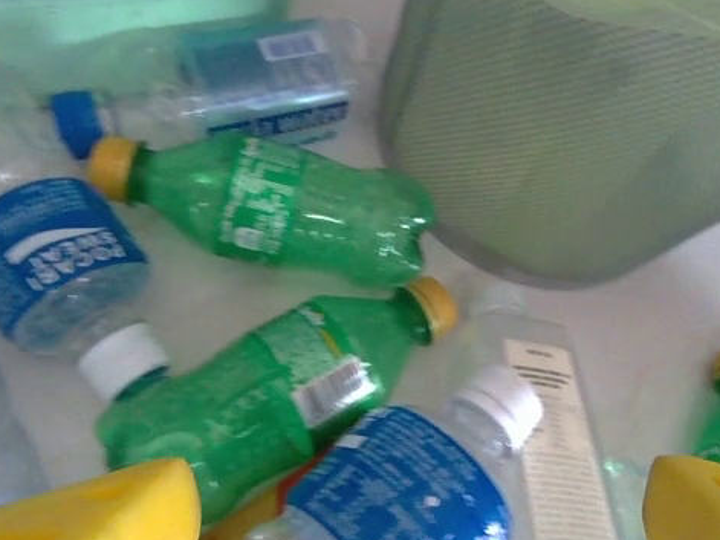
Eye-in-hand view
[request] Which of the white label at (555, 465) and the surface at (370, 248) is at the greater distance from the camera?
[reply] The surface at (370, 248).
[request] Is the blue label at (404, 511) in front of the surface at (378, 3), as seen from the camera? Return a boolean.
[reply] True
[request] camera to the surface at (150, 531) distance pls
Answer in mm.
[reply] 83 mm.
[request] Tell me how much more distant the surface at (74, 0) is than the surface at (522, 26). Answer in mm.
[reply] 67 mm.
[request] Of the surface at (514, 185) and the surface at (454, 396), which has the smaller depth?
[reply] The surface at (454, 396).
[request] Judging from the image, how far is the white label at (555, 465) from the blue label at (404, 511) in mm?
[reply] 84 mm.
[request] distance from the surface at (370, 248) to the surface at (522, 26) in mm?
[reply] 123 mm.
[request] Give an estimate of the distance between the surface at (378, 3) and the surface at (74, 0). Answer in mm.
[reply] 211 mm.
